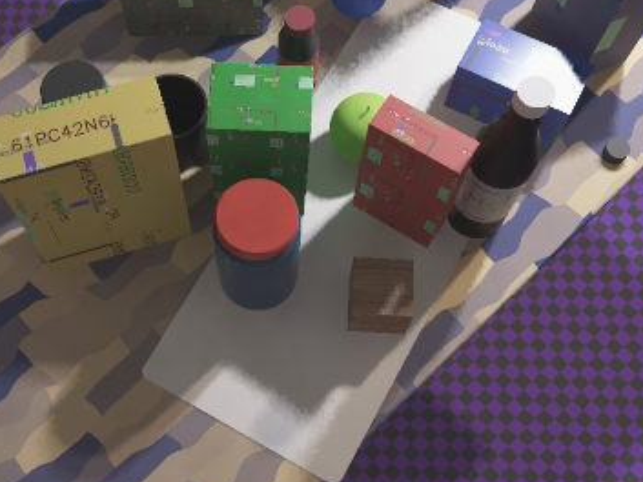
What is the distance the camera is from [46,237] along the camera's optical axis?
2.737 feet

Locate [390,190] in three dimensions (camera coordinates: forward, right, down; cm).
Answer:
(88.2, 6.5, -4.9)

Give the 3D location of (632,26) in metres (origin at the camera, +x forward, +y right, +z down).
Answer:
(0.968, 0.313, -0.218)

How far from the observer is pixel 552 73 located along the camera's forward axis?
3.089 feet

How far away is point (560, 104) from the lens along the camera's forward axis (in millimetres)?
928

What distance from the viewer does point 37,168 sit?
724mm

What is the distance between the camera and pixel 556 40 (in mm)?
1042

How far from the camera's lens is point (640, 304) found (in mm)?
1831

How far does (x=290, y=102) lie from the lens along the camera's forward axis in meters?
0.798

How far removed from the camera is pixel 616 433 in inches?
68.09

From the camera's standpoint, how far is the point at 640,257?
1870 mm
